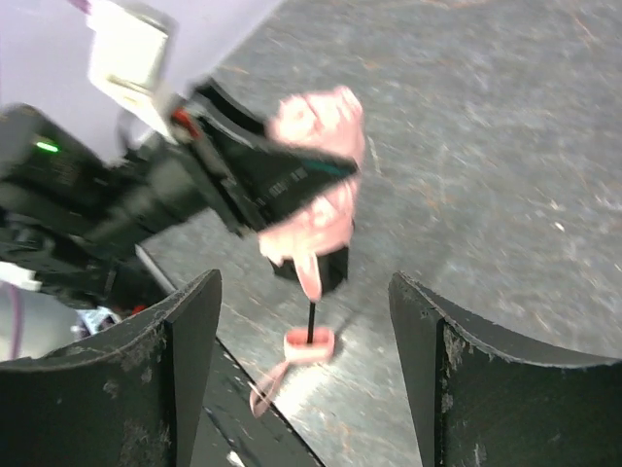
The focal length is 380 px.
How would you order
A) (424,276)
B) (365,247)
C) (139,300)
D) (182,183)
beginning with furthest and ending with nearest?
(139,300) > (365,247) > (424,276) > (182,183)

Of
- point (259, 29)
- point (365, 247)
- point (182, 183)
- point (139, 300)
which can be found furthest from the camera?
point (259, 29)

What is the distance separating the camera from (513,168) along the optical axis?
0.448m

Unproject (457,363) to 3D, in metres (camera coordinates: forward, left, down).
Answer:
(0.082, -0.032, 0.028)

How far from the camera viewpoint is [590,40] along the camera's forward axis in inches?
19.13

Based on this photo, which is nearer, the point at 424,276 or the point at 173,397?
the point at 173,397

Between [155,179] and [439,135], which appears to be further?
[439,135]

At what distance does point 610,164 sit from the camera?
41.6 cm

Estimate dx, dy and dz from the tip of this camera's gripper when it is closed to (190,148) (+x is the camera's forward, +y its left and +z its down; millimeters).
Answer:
(90, 73, -72)

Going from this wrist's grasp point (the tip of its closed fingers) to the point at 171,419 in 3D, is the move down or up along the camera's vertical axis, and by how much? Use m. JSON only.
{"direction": "down", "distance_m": 0.029}

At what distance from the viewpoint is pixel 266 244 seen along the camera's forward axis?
30.5cm

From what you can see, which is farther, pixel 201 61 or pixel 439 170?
pixel 201 61

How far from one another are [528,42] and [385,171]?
26.8cm

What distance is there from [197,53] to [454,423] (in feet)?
2.540

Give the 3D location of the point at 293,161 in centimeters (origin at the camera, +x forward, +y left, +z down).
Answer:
(26.2, 1.1, -5.0)

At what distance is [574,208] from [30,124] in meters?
0.490

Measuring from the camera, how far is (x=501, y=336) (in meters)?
0.084

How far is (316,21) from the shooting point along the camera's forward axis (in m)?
0.662

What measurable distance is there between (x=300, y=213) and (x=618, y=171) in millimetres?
370

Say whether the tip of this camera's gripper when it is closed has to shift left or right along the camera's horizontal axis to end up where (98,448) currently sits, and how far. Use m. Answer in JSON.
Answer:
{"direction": "left", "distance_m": 0.035}

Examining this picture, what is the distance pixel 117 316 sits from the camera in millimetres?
529

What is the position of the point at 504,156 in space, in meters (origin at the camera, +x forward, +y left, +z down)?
(0.458, -0.237, -0.095)

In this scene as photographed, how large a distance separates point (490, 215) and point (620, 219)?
0.406 ft

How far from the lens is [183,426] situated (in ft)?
0.342

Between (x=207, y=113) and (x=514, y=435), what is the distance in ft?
0.719

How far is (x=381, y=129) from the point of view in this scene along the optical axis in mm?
527

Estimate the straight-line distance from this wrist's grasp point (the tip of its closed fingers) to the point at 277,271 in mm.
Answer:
186
